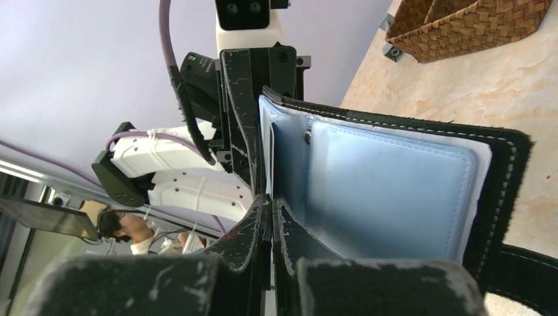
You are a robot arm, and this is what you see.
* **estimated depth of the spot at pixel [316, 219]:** 135 mm
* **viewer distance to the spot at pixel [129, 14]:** 670 mm
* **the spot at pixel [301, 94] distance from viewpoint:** 234 mm
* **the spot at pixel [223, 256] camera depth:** 71 mm
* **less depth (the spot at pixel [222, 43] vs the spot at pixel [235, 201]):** the spot at pixel [222, 43]
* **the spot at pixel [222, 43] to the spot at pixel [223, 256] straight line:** 207 mm
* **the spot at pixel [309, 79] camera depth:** 777 mm
